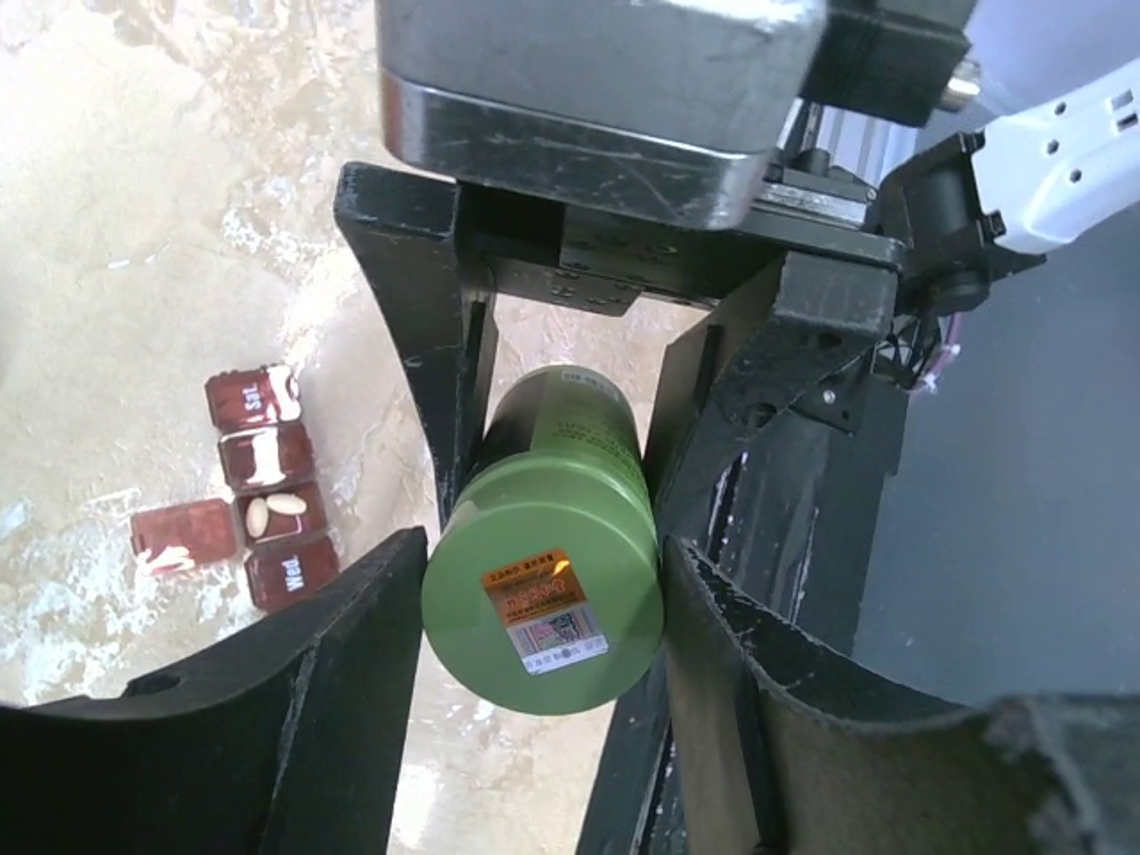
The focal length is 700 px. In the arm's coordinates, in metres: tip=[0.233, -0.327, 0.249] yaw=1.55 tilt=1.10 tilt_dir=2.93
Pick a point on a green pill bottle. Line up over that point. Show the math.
Green pill bottle: at (540, 583)
Where the gripper would land: (543, 547)
Gap right in the image ~ -0.004 m
Gap up in the image ~ -0.008 m
Image right, in the arm's axes = (cos(yaw), sin(yaw)) = (cos(1.55), sin(1.55)) = (0.021, 1.000)
Image up, in the arm's axes = (-sin(yaw), cos(yaw)) = (-1.000, 0.021)
Move = gap right * image right + gap up * image up = -0.004 * (0.021, 1.000) + (-0.008) * (-1.000, 0.021) = (0.008, -0.004) m
Goal = tip + move = (0.233, -0.327) + (0.008, -0.004) = (0.241, -0.331) m
Length of the move = sqrt(0.008**2 + (-0.004)**2) = 0.009 m
Lined up to begin with (within 0.02 m)? 0.009 < 0.02, so yes
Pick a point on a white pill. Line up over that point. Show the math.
White pill: at (259, 508)
Where the gripper would land: (543, 547)
Gap right in the image ~ -0.073 m
Gap up in the image ~ 0.029 m
Image right, in the arm's axes = (cos(yaw), sin(yaw)) = (cos(1.55), sin(1.55)) = (0.021, 1.000)
Image up, in the arm's axes = (-sin(yaw), cos(yaw)) = (-1.000, 0.021)
Move = gap right * image right + gap up * image up = -0.073 * (0.021, 1.000) + 0.029 * (-1.000, 0.021) = (-0.031, -0.072) m
Goal = tip + move = (0.233, -0.327) + (-0.031, -0.072) = (0.202, -0.399) m
Length of the move = sqrt((-0.031)**2 + (-0.072)**2) = 0.078 m
Lined up to begin with (within 0.02 m)? 0.078 >= 0.02, so no
